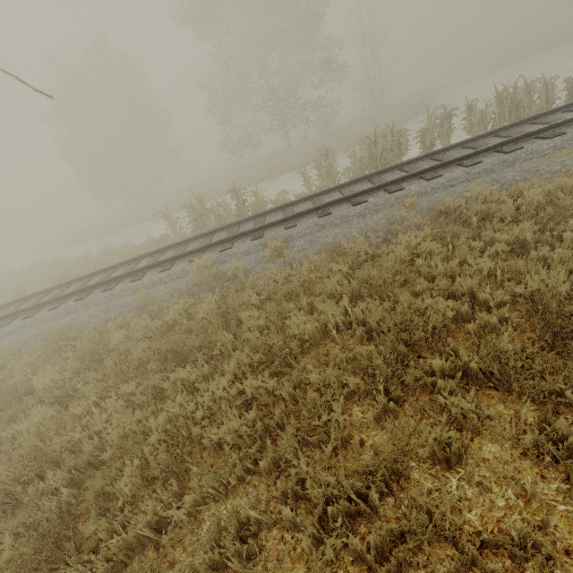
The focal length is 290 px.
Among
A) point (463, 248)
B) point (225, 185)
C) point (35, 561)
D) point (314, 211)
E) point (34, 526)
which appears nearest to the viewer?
point (35, 561)

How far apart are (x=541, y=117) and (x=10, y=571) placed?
14.3 meters

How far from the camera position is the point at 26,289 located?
14.3 meters

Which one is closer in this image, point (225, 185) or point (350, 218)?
point (350, 218)

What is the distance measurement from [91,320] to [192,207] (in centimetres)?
674

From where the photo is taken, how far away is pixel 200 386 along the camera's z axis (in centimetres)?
441

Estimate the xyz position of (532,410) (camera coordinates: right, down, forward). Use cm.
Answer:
(249, 125, 290)

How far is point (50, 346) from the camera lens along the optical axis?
7.56 meters

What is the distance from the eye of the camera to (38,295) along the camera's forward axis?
36.2 feet

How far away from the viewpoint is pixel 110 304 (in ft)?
26.7

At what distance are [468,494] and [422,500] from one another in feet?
1.76

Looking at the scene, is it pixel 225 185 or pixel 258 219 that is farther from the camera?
pixel 225 185

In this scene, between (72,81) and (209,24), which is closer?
(209,24)

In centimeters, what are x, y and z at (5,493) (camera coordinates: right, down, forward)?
(-390, 288, 398)

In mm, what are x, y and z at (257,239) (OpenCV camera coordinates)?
(-826, -1334, 8133)

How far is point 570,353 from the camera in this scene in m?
3.25

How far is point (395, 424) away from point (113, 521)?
128 inches

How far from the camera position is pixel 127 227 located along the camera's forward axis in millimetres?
25609

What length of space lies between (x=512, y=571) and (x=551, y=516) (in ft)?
1.62

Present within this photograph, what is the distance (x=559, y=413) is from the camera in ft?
9.19

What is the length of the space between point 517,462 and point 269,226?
7230 mm

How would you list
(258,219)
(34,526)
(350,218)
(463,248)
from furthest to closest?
(258,219) > (350,218) > (463,248) > (34,526)
